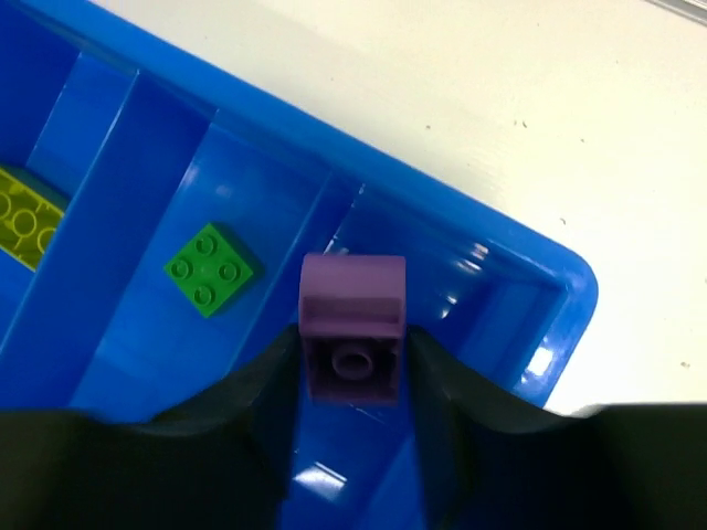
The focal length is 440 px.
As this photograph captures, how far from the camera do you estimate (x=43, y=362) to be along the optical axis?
190 mm

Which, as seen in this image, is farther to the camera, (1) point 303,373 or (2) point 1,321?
(2) point 1,321

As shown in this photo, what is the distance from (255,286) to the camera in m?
0.21

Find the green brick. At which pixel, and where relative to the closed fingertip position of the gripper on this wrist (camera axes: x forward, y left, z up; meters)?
(211,268), offset (0.048, 0.065, 0.022)

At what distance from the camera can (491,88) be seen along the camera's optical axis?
8.16 inches

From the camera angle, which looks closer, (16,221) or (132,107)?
(132,107)

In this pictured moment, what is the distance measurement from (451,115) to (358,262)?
0.12 metres

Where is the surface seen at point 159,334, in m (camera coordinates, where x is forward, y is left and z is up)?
(0.221, 0.103, -0.033)

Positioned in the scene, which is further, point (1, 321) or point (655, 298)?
point (1, 321)

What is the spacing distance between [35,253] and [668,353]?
301 millimetres

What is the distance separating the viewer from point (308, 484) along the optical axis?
8.49 inches

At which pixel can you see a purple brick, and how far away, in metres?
(354, 320), 0.129 metres

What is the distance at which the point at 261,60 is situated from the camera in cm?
21.9

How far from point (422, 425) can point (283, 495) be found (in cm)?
3.8

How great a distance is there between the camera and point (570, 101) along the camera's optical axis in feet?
0.67

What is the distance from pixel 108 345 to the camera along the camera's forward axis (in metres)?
0.22

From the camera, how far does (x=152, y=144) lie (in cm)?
18.4

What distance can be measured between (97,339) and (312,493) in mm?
133

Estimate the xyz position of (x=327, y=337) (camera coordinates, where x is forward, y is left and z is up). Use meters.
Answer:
(0.131, 0.010, -0.020)
